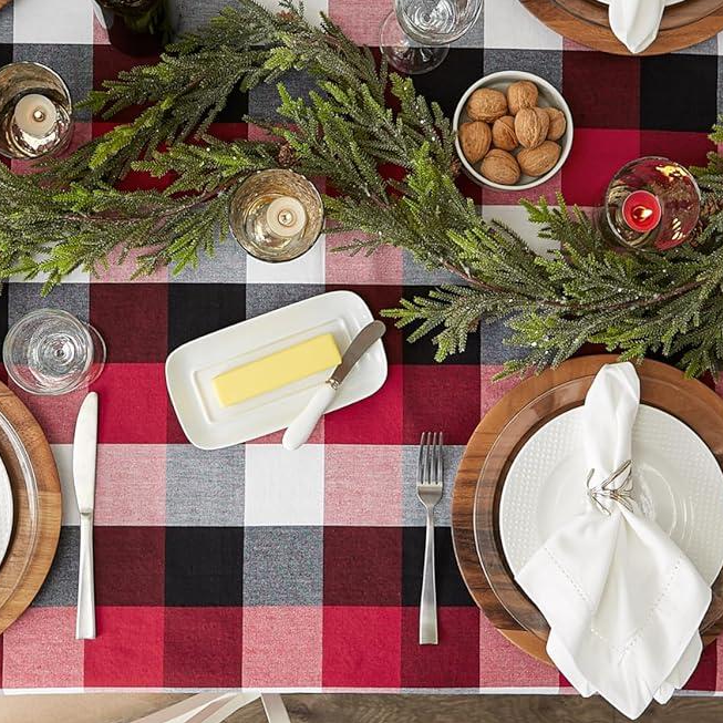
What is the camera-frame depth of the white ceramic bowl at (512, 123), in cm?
120.2
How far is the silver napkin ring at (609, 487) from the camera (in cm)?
117.4
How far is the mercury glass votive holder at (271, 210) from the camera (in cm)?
119.0
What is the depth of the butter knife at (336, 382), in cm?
118.7
